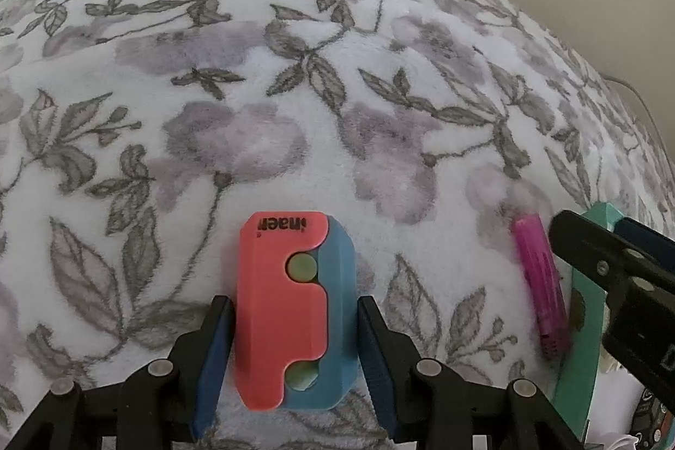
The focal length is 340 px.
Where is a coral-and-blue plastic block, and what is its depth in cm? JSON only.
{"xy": [296, 315], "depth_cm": 10.6}
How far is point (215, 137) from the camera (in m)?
0.150
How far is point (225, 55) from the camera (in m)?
0.161
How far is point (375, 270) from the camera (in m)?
0.139
